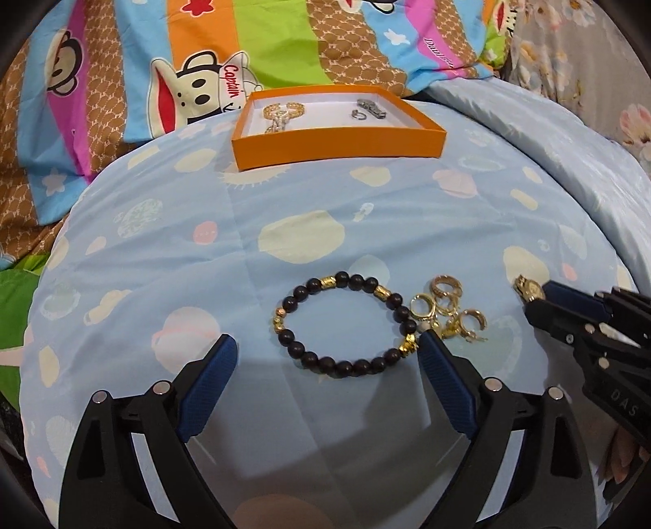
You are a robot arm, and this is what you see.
Depth-wise, the orange box at pixel (338, 153) exceeds the bed at pixel (163, 265) by 66 millimetres.
Depth-wise, the small silver watch at pixel (372, 108) exceeds point (210, 392) by 229 millimetres.
Depth-wise, point (298, 248) exceeds point (474, 328) by 35 millimetres.
Depth-wise, point (394, 180) exceeds point (518, 267) by 54 millimetres.
Depth-wise, point (450, 115) exceeds point (279, 362) by 222 millimetres.
The small silver watch at pixel (372, 108) and the bed at pixel (163, 265) are 333 millimetres apart.
